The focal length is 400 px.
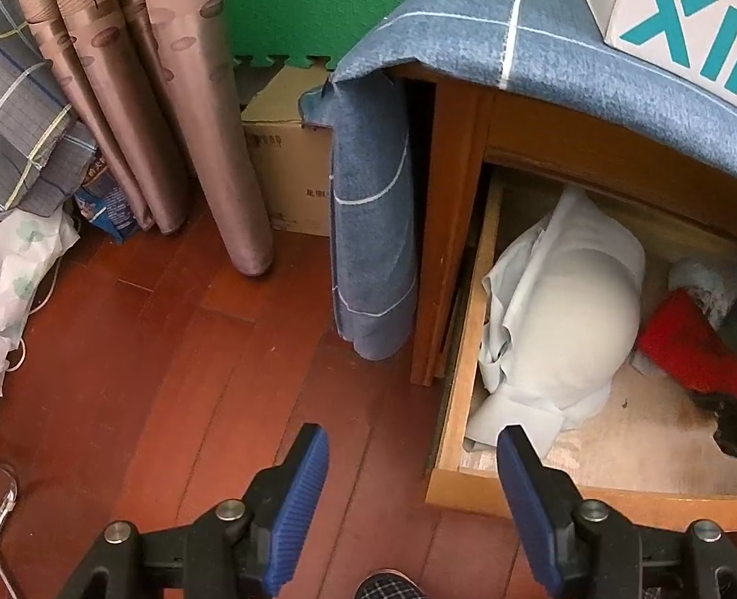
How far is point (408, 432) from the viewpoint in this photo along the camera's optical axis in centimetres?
50.1

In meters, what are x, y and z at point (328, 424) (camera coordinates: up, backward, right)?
(-0.164, -0.513, -0.054)

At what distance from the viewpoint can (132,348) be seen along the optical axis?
0.59 m

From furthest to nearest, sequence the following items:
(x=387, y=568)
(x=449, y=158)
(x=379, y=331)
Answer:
(x=387, y=568), (x=379, y=331), (x=449, y=158)

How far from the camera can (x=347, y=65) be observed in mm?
116

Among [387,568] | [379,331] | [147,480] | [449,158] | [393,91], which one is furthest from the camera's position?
[147,480]

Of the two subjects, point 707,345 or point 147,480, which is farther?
point 147,480

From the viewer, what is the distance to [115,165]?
1.820 feet

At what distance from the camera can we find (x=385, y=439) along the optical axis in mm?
498

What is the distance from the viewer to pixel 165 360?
1.885ft

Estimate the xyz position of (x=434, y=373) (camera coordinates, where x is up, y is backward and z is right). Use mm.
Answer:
(-92, -491, 82)

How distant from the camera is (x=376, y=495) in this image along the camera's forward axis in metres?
0.46

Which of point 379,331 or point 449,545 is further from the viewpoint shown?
point 449,545

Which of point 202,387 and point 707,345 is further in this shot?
point 202,387

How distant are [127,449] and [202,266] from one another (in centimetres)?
33.0

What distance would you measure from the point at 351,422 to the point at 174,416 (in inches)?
10.55

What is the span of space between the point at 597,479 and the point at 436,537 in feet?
0.89

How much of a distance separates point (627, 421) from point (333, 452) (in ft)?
1.18

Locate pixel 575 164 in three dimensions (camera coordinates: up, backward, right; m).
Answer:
(0.073, -0.182, 0.106)

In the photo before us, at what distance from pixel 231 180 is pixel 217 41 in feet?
0.59

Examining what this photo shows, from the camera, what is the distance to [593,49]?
0.10 metres

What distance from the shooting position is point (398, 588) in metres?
0.37

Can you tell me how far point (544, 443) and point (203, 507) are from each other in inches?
17.75
